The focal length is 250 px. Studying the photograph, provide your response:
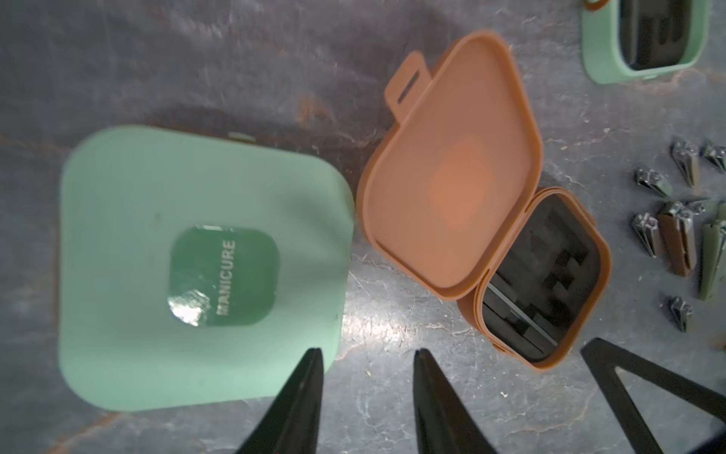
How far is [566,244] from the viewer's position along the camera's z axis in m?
0.190

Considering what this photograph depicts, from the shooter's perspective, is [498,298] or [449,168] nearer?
[449,168]

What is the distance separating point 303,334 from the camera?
0.119 m

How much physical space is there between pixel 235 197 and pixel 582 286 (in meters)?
0.252

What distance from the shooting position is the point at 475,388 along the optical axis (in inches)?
7.64

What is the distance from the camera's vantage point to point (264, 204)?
0.346 feet

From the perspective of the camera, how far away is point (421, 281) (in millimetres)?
136

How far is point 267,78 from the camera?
125 mm

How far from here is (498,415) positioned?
0.676 ft

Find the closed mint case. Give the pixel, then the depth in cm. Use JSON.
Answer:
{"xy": [204, 268], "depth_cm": 10.2}

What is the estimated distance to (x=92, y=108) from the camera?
107 mm

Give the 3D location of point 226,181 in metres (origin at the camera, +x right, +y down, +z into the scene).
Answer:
(-0.055, -0.015, 0.100)

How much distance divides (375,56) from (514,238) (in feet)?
0.447

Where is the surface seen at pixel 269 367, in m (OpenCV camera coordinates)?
(-0.044, 0.063, 0.116)

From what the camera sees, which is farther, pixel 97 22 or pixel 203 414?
pixel 203 414

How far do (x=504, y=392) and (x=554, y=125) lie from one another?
19.7 centimetres

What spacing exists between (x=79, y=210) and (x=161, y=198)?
0.024 meters

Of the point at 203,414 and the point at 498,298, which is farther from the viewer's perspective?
the point at 498,298
